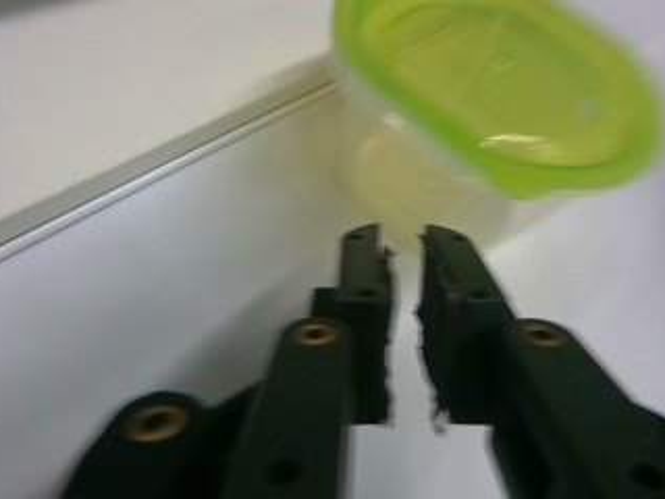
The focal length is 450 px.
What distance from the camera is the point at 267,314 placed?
0.133m

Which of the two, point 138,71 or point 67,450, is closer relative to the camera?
point 67,450

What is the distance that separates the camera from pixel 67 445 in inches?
4.21

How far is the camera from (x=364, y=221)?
0.158 metres

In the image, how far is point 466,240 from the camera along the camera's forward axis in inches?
3.97

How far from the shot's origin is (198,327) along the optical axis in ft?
0.417

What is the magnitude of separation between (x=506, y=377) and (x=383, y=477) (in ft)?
0.204

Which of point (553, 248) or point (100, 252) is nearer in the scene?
point (100, 252)

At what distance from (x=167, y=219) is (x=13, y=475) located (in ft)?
0.242

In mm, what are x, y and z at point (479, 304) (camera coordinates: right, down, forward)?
(25, 9, 76)

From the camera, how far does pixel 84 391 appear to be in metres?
0.114

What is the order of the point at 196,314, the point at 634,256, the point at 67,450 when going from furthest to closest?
the point at 634,256
the point at 196,314
the point at 67,450

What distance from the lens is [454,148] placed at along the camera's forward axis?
96mm

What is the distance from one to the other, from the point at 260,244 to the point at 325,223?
23 mm

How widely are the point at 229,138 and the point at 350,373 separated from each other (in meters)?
0.119

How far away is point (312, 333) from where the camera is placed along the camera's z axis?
0.073 m

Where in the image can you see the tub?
[495,115]

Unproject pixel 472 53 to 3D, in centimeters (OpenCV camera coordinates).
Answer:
(4.4, -6.2, 13.9)
